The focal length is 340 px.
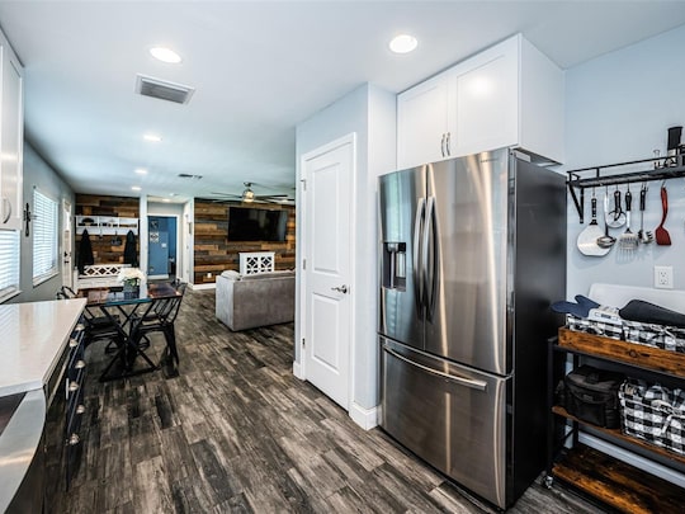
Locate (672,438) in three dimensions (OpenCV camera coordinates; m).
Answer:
(1.45, 0.79, 1.42)

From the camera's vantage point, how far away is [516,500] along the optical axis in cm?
171

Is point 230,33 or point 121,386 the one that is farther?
point 121,386

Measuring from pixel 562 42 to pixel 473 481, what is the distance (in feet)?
8.00

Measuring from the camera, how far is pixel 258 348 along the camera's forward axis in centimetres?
415

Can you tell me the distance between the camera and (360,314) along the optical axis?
249 cm

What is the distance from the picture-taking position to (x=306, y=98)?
8.87 ft

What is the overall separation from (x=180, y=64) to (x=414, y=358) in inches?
94.3

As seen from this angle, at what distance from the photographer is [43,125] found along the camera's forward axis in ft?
11.2

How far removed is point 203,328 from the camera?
5.08 m

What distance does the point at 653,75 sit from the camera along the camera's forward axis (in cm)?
178

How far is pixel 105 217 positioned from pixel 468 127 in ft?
29.8

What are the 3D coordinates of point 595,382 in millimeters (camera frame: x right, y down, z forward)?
(1297, 643, 1677)

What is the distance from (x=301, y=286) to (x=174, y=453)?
5.20 ft

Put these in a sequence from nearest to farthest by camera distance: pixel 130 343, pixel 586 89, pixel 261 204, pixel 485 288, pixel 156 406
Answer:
pixel 485 288, pixel 586 89, pixel 156 406, pixel 130 343, pixel 261 204

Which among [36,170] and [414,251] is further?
[36,170]

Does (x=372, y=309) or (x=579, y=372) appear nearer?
(x=579, y=372)

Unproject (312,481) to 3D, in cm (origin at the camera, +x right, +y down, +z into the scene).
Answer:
(-16, 126, 189)

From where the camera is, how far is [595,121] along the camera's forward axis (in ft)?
6.54

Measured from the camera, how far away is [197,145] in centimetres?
408

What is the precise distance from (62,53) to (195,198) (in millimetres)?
6719

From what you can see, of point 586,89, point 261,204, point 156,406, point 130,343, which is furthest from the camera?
point 261,204

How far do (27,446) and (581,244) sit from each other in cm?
255
